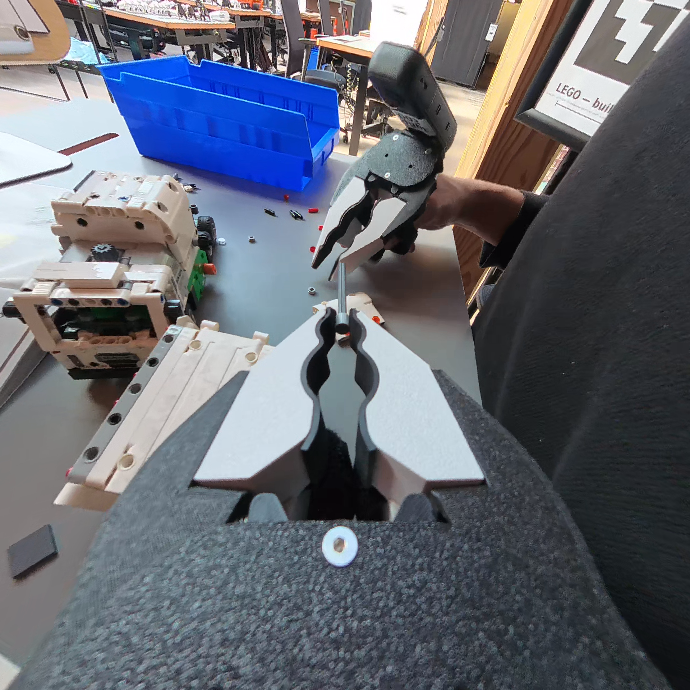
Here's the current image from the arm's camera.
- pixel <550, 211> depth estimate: 0.23 m
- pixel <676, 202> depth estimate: 0.15 m
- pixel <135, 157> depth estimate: 0.45 m
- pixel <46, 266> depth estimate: 0.17 m
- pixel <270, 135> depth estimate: 0.40 m
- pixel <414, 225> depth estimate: 0.33 m
